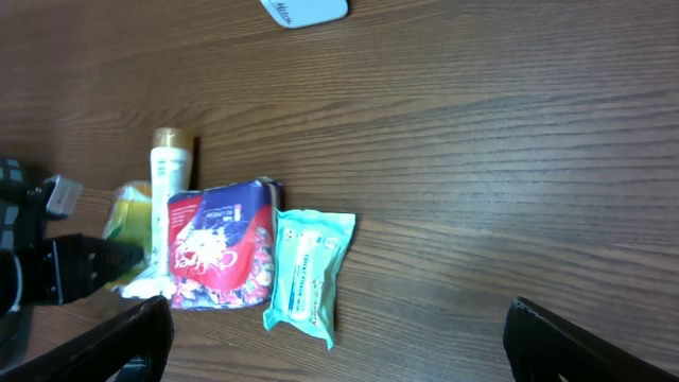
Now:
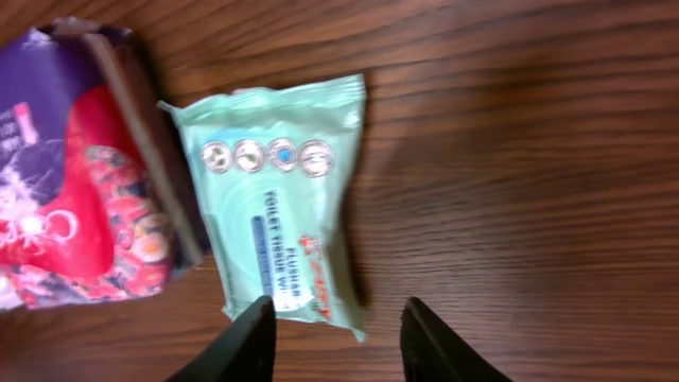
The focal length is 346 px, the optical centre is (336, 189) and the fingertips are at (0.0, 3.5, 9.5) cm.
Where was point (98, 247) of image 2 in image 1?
[240, 273]
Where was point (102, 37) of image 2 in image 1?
[273, 185]
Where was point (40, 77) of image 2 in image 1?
[251, 197]
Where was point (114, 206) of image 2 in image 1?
[257, 254]
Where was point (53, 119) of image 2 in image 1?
[249, 213]
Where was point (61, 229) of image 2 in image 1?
[226, 261]
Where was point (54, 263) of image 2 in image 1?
[208, 280]
